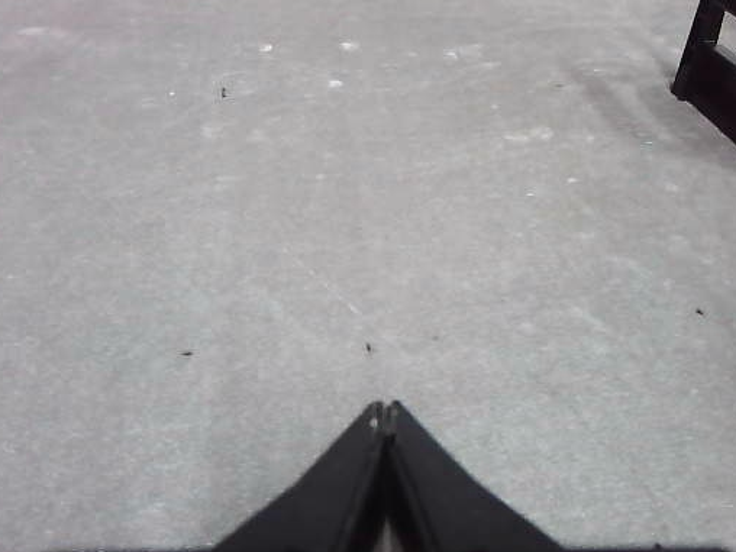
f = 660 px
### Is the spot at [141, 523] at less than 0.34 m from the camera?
yes

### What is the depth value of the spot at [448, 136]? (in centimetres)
40.2 cm

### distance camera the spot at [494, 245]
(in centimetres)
31.7 cm

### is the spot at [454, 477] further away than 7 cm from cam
yes

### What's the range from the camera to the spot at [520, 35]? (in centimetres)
53.3 cm

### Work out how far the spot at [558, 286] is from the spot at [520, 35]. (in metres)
0.313 m

